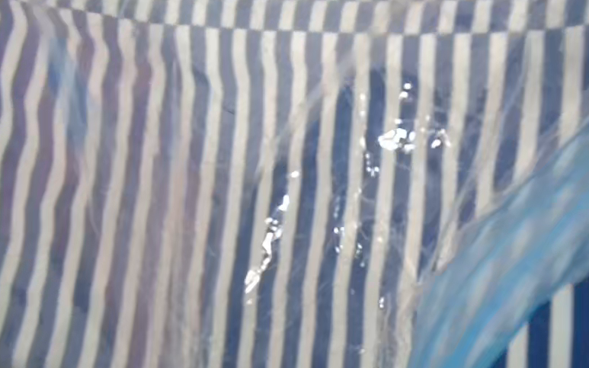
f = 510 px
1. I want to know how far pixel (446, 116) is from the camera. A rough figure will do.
0.14 meters
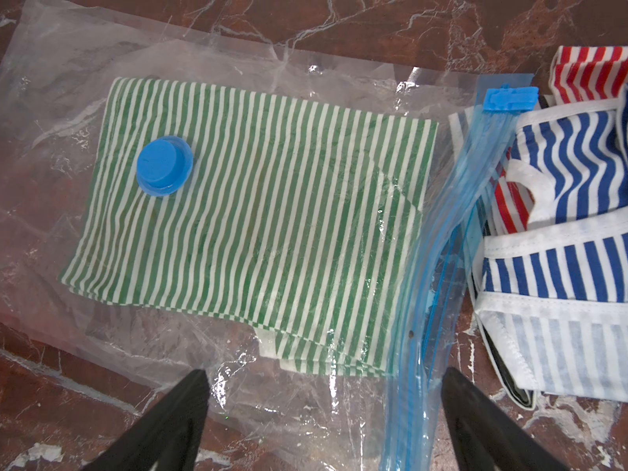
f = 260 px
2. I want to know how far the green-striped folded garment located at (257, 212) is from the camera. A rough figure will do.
0.23 meters
